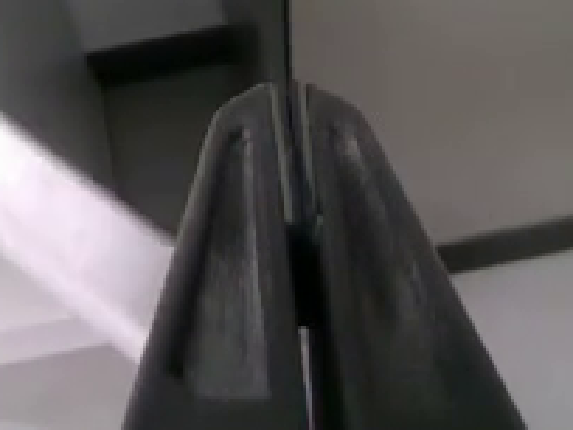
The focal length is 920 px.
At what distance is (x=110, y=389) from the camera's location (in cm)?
98.8

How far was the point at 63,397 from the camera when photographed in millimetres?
980

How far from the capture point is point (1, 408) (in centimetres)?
97.9

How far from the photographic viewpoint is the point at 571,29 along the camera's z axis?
424 millimetres
